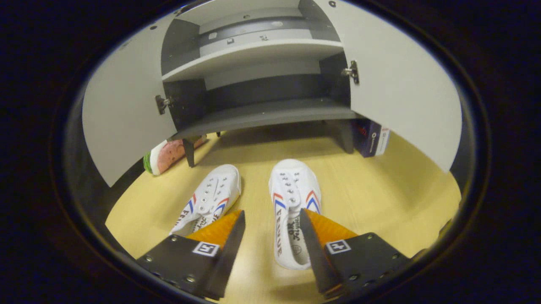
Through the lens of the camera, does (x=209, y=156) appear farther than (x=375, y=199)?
Yes

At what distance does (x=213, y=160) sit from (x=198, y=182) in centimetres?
11.2

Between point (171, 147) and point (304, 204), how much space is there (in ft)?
1.536

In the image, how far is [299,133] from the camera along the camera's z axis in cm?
48.8

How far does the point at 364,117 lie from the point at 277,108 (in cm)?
23.0

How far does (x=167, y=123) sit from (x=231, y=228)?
0.341m

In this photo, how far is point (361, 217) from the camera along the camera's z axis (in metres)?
0.172

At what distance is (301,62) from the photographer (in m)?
0.401

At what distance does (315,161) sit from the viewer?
1.097 ft

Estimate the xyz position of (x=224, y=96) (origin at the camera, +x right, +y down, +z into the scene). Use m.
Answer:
(-0.201, -0.287, 0.503)

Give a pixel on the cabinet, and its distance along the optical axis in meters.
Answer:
[262, 114], 0.317 meters

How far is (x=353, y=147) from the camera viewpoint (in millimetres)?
328

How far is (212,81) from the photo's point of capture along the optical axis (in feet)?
1.502

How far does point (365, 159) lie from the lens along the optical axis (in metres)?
0.302

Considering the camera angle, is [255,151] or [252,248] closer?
[252,248]

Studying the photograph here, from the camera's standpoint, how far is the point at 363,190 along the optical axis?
0.221m

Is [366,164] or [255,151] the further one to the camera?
[255,151]

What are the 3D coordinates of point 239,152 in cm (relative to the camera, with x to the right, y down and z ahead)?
(-10.4, -0.9, 42.6)
